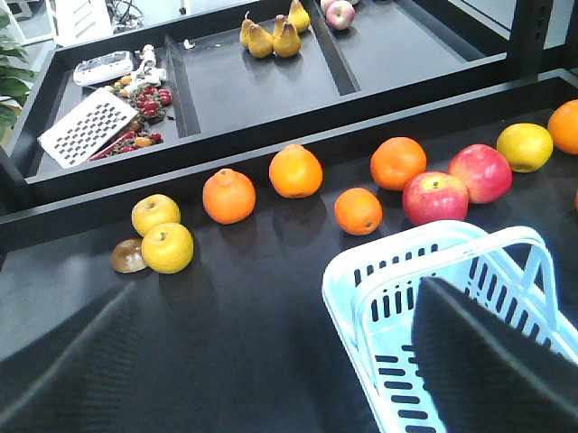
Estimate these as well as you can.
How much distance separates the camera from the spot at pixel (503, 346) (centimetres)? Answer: The depth is 8.3 centimetres.
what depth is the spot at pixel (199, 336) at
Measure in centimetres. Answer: Roughly 63.0 centimetres from the viewpoint.
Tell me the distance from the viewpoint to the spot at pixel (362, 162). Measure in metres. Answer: Its depth is about 0.851 metres.
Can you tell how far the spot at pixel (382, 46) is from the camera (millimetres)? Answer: 1181 millimetres.
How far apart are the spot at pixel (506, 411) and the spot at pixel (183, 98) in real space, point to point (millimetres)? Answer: Looks like 1094 millimetres.
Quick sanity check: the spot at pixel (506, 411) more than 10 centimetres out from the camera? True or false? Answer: false
